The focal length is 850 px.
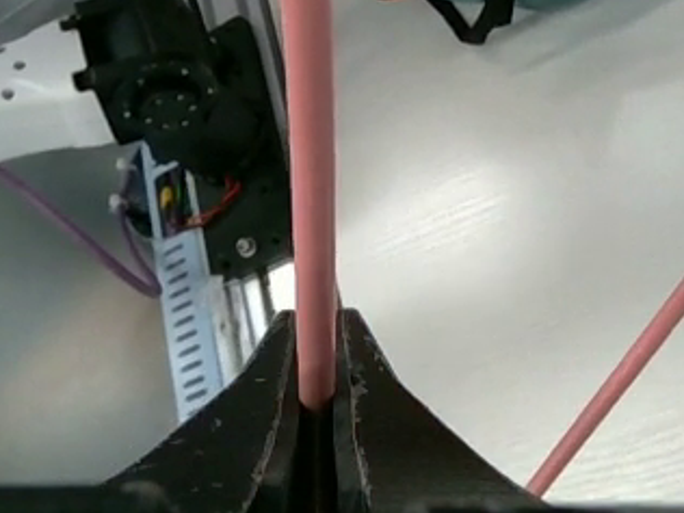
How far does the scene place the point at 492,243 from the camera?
49.5cm

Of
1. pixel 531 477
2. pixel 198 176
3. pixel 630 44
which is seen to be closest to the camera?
pixel 531 477

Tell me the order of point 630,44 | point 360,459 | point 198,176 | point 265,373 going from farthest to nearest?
1. point 198,176
2. point 630,44
3. point 265,373
4. point 360,459

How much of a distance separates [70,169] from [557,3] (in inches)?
16.10

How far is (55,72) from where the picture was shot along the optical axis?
476 mm

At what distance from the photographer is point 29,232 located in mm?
698

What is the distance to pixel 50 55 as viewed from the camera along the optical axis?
0.481m

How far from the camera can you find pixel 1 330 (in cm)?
68.3

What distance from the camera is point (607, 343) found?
449 millimetres

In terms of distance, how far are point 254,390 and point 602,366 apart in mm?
374

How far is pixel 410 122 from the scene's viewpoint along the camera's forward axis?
0.544m

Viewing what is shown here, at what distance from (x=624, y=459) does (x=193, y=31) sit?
341 mm

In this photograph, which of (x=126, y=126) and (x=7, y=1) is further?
(x=7, y=1)

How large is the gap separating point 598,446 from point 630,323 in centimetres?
6.6

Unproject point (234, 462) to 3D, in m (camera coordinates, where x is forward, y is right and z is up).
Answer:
(0.085, -0.011, -0.020)

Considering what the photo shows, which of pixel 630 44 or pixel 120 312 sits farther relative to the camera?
pixel 120 312

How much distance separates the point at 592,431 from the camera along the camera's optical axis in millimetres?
433

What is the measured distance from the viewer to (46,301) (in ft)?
2.187

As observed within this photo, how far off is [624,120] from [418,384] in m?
0.191

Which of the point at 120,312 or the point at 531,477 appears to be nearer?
the point at 531,477

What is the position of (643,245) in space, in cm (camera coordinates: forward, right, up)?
(45.3, 16.1, 0.6)

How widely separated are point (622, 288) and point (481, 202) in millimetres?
98

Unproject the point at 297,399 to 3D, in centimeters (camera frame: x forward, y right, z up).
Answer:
(10.6, -0.5, -1.8)
